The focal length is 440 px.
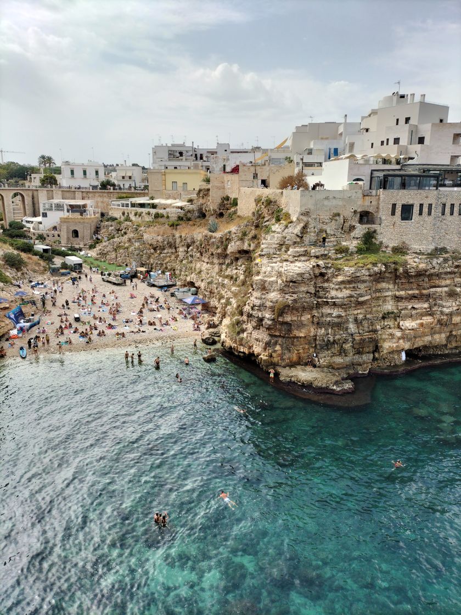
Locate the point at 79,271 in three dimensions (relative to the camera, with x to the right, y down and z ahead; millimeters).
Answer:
(-22757, -5430, 65750)

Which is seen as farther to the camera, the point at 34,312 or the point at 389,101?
the point at 389,101

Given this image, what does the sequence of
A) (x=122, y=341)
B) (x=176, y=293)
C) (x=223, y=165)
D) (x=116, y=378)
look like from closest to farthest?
1. (x=116, y=378)
2. (x=122, y=341)
3. (x=176, y=293)
4. (x=223, y=165)

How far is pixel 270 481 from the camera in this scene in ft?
81.5

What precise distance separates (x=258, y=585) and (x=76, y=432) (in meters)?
15.5

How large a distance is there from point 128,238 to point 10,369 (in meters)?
40.1

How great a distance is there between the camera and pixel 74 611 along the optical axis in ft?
58.1

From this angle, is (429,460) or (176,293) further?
(176,293)

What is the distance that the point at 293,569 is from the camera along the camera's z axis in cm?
1953

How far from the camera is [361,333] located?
37.1 m

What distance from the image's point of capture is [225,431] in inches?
1155

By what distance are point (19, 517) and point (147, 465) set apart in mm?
7031

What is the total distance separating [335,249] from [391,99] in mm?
33962

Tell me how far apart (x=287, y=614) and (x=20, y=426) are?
2058 cm

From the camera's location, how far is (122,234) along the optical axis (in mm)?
76750

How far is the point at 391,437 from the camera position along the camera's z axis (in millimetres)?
28547

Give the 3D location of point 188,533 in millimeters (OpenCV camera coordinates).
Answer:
(-2053, 11042, 21281)

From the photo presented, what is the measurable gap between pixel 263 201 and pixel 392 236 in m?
14.3

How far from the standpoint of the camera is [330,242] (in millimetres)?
40438

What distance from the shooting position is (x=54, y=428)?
2906cm

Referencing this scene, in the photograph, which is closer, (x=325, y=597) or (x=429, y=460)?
(x=325, y=597)

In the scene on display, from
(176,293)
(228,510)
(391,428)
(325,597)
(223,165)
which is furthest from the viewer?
(223,165)

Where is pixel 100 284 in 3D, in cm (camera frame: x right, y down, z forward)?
(-1827, -321, 6128)
